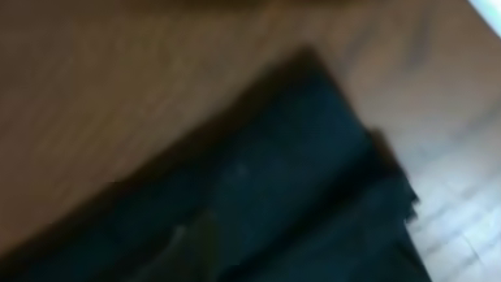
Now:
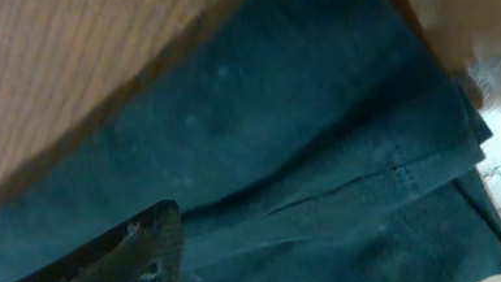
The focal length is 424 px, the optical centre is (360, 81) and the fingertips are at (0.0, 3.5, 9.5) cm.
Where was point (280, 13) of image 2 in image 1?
[283, 122]
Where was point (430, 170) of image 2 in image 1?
[382, 233]
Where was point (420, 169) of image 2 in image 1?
[377, 233]
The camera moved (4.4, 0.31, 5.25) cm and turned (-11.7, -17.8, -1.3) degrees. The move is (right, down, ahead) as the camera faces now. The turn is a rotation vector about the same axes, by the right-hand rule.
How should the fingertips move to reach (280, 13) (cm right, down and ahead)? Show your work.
In image 1: (283, 122)
Lens distortion: small
With the camera's turn undone = (283, 122) rotated by (11.7, 17.8, 1.3) degrees = (416, 34)
Shift in x = 416 − 280 = 136 px
Pixels from centre = 416 − 360 = 56 px
Depth = (focal length × move right − pixels from centre × move ahead) ÷ shift = (424 × 4.4 − 56 × 5.25) ÷ 136 = (1865.6 − 294) ÷ 136 = 1571.6 ÷ 136 = 11.6 cm
Right of the camera = (x − centre x) × depth ÷ focal length = (280 − 360) × 11.6 ÷ 424 = -2.2 cm
Down from the camera = (y − centre y) × depth ÷ focal length = (13 − 81) × 11.6 ÷ 424 = -1.9 cm
From the fingertips = (right, down, depth) − fingertips = (-2.2, -1.9, 11.6) − (0.0, 3.5, 9.5) = (-2.2, -5.4, 2.1) cm
Would the fingertips close on that exact spot? no
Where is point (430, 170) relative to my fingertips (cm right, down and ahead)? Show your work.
In image 1: (382, 233)
Lens distortion: small
With the camera's turn undone = (382, 233) rotated by (11.7, 17.8, 1.3) degrees = (514, 149)
Shift in x = 514 − 430 = 84 px
Pixels from centre = 514 − 360 = 154 px
Depth = (focal length × move right − pixels from centre × move ahead) ÷ shift = (424 × 4.4 − 154 × 5.25) ÷ 84 = (1865.6 − 808.5) ÷ 84 = 1057.1 ÷ 84 = 12.6 cm
Right of the camera = (x − centre x) × depth ÷ focal length = (430 − 360) × 12.6 ÷ 424 = 2.1 cm
Down from the camera = (y − centre y) × depth ÷ focal length = (170 − 81) × 12.6 ÷ 424 = 2.6 cm
From the fingertips = (right, down, depth) − fingertips = (2.1, 2.6, 12.6) − (0.0, 3.5, 9.5) = (2.1, -0.9, 3.1) cm
Would the fingertips close on that exact spot? no
